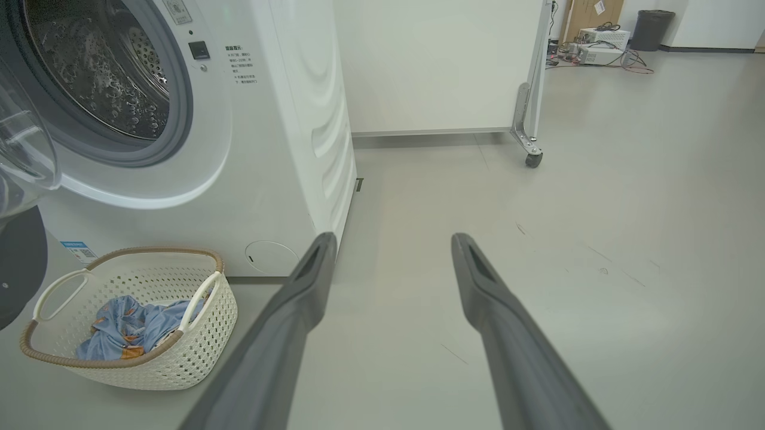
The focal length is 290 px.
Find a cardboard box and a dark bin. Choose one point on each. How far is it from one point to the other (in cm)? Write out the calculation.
Cardboard box: pixel (586, 22), depth ≈ 233.0 cm
Dark bin: pixel (654, 20), depth ≈ 206.8 cm
Offset in the image plane ≈ 39.9 cm
Depth offset = 233.0 − 206.8 = 26.2 cm
Total distance = √(offset in the image plane² + depth offset²) = √(39.9² + 26.2²) = 47.7 cm
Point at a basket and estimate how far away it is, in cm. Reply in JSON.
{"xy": [165, 275], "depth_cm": 60.9}
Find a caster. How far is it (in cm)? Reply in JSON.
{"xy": [532, 159], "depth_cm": 96.9}
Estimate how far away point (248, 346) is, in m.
0.07
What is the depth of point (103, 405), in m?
0.49
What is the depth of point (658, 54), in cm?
215.8
